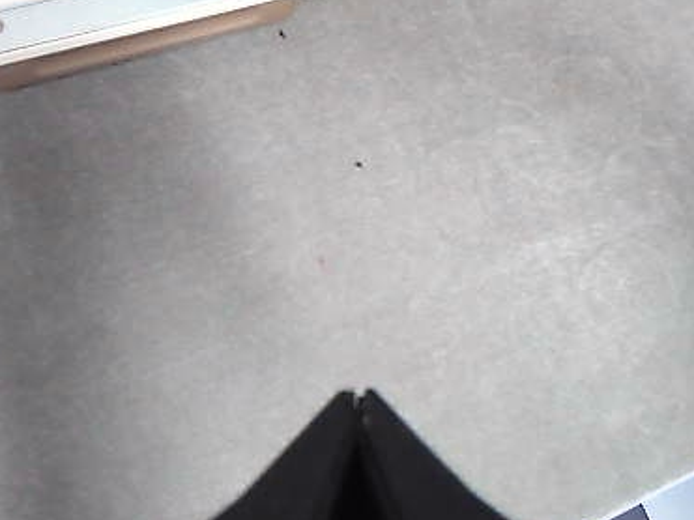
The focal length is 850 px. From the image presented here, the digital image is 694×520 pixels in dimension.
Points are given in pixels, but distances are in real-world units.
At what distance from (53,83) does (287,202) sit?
11.3 centimetres

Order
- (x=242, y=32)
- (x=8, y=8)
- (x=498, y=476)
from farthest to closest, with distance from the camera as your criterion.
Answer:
(x=242, y=32)
(x=498, y=476)
(x=8, y=8)

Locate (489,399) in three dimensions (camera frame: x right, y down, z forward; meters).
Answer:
(0.061, 0.060, 0.367)

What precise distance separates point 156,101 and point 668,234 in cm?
24.6

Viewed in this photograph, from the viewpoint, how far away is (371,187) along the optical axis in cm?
38.2

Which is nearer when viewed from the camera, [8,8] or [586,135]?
[8,8]

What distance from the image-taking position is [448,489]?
9.7cm

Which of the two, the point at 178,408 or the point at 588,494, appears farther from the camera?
the point at 588,494

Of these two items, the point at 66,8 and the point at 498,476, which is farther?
the point at 498,476

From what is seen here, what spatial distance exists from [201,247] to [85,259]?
0.05m

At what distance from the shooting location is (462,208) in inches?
15.29

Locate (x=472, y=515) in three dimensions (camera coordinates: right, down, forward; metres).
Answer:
(0.013, 0.027, 0.091)

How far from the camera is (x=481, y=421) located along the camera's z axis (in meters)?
0.36

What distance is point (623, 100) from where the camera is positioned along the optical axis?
0.42m

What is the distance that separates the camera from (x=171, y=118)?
14.69 inches

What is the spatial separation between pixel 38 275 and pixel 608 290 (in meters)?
0.25

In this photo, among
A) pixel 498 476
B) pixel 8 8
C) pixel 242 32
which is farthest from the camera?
pixel 242 32

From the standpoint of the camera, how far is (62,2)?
1.087 ft

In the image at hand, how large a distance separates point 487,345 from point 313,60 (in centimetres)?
15.3

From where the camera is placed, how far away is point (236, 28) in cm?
39.1

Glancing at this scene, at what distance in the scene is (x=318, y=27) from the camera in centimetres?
39.9

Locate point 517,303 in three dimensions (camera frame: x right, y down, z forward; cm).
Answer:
(7.7, 2.0, 38.1)

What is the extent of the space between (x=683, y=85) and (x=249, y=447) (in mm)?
280
